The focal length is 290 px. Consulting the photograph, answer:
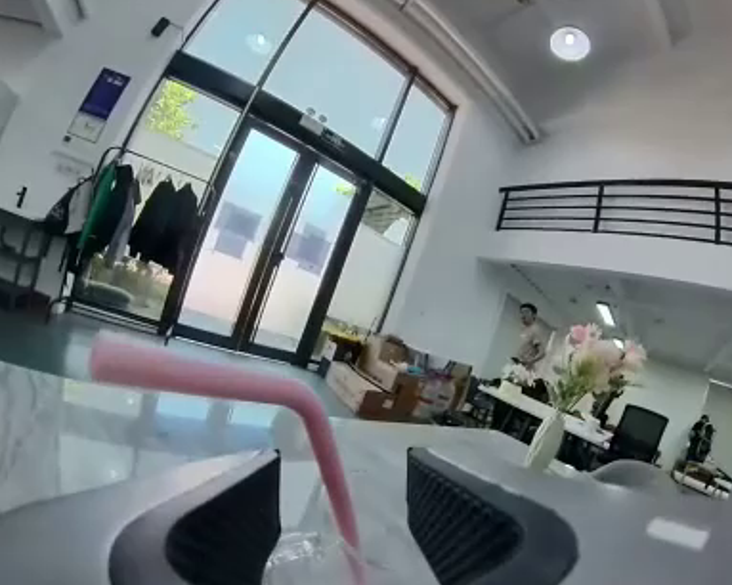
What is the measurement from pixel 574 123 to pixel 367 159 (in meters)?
3.520

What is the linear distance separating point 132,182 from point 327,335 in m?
2.581

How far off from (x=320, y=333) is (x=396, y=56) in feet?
12.945

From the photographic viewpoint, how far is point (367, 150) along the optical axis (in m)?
3.451

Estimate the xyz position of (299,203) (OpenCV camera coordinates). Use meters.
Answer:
(-0.734, -0.993, 3.089)

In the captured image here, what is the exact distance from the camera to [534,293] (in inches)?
224.58

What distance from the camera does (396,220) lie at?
12.717 ft

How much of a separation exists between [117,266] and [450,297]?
162.20 inches

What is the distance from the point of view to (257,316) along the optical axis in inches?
118.01

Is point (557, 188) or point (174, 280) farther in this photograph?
point (557, 188)

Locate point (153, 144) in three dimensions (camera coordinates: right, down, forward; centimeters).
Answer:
(-193.5, -140.8, 214.8)

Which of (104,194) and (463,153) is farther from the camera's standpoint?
(463,153)

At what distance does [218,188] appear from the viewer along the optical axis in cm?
255.9

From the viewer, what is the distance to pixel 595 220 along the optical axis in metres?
3.202

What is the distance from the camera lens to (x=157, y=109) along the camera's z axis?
2106 millimetres

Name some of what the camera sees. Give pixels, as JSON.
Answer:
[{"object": "bent pink straw", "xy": [323, 461]}]

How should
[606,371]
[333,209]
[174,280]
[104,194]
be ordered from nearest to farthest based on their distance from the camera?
[606,371]
[104,194]
[174,280]
[333,209]

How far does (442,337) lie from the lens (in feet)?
13.990
